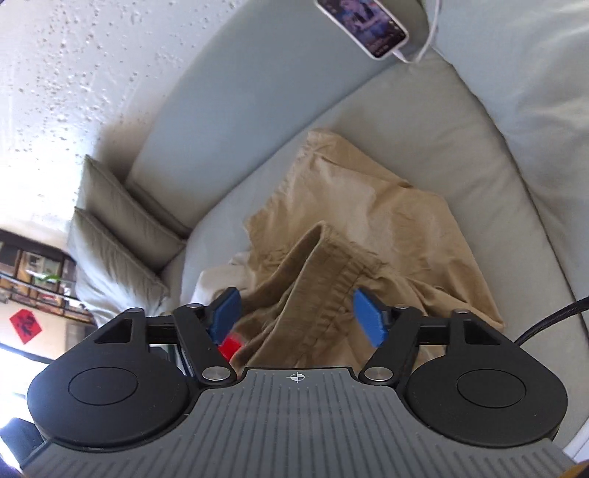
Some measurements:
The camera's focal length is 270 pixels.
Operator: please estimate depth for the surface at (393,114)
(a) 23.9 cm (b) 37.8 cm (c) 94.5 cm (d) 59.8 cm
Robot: b
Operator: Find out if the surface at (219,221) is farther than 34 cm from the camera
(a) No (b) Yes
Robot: b
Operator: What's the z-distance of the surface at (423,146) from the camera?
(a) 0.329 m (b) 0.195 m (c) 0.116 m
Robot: a
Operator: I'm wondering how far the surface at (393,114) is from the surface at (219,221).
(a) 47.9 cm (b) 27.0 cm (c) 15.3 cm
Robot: a
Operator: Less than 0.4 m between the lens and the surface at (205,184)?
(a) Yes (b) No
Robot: b
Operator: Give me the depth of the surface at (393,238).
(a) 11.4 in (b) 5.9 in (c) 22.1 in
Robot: a
